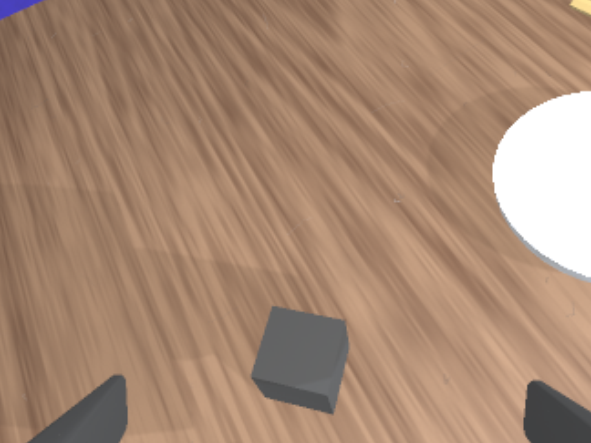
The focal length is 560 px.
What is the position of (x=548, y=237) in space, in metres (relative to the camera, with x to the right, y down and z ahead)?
(0.101, 0.007, 0.228)

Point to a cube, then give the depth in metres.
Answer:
(301, 360), 0.192 metres

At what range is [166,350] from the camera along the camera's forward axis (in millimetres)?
230

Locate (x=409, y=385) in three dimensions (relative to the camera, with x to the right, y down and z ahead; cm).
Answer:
(4.3, 6.2, 20.9)

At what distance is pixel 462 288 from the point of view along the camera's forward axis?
0.227 m

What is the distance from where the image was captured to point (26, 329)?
245 millimetres

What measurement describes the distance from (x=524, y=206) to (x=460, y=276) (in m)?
0.040

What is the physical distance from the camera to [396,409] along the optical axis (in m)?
0.205

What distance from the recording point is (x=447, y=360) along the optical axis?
0.212m

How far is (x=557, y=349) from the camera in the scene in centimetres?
20.9

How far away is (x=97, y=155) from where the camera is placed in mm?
295

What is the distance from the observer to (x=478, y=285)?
22.7 cm
